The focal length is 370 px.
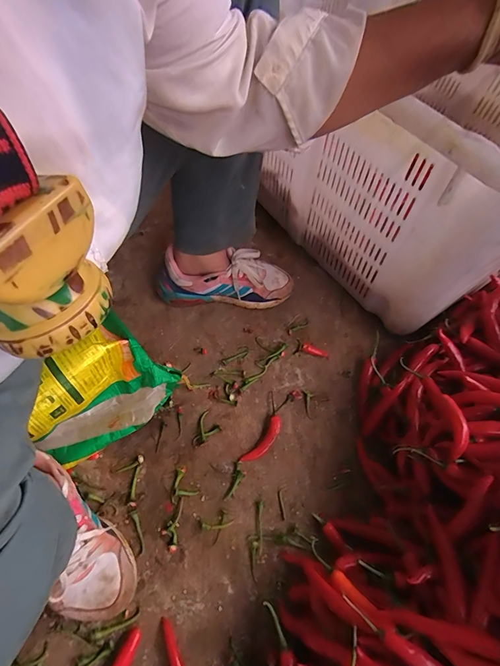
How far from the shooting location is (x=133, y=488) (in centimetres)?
51.4

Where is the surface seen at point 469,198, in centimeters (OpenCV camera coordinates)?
(23.4, -14.4, 39.6)

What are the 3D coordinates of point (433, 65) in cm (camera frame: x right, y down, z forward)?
(13.8, -20.1, 27.9)

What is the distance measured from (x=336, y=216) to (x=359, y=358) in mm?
241

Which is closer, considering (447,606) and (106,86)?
(106,86)

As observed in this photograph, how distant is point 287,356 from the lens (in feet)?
2.09

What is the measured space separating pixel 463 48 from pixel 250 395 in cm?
47.6

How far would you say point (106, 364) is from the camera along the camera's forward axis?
489 mm

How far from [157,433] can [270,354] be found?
22.1cm

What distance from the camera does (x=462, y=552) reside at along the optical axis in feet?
1.31

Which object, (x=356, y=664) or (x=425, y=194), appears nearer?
(x=356, y=664)

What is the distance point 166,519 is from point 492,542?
381mm

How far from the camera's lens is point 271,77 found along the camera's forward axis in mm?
294

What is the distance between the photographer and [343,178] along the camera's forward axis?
55.2cm

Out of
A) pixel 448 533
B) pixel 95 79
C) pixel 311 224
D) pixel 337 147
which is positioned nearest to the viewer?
pixel 95 79

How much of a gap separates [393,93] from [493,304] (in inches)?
16.44

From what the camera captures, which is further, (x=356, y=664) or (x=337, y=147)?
(x=337, y=147)

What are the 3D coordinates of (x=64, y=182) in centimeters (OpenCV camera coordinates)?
(-6.8, -5.6, 13.7)

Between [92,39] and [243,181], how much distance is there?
0.36m

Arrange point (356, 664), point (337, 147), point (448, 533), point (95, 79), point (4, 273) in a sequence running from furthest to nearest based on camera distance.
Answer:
1. point (337, 147)
2. point (448, 533)
3. point (356, 664)
4. point (95, 79)
5. point (4, 273)

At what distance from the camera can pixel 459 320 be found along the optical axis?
0.62 m

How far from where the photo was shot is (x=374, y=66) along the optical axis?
30.0 cm

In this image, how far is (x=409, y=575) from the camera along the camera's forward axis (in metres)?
0.40
